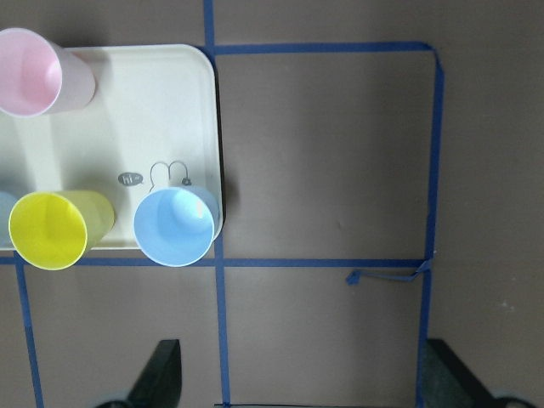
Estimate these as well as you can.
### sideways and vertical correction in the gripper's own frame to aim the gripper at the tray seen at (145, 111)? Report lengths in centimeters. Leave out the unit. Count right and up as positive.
[-15.4, 12.8]

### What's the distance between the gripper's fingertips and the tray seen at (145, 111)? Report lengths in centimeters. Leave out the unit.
34.7

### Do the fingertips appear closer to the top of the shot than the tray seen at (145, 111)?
no

